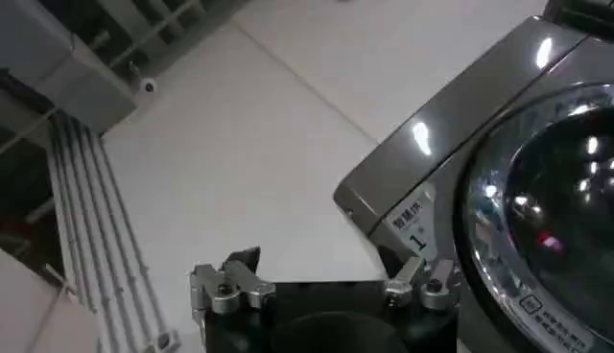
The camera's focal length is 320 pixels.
depth of the spot at (215, 223)
Around 5.5 feet.
I need to know: is the spot at (39, 278) nearer the camera than the spot at (82, 91) is? Write 1 for yes and 0 for no.
1
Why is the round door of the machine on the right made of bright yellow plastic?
It isn't yellow; the round door is dark and glossy with a shiny silver rim.
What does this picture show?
A black and silver gripper points towards a pale surface, with a grey machine with a round, dark door on the right and metal bars on the left.
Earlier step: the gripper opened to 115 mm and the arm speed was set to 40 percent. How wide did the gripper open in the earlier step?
115 mm
What is the true 3D distance from the spot at (418, 132) to the point at (249, 144)?
Straight line: 4.4 feet.
Which one is closer to the lens, the point at (249, 144) or the spot at (418, 132), in this image?
the spot at (418, 132)
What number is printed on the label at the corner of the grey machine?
The number 1
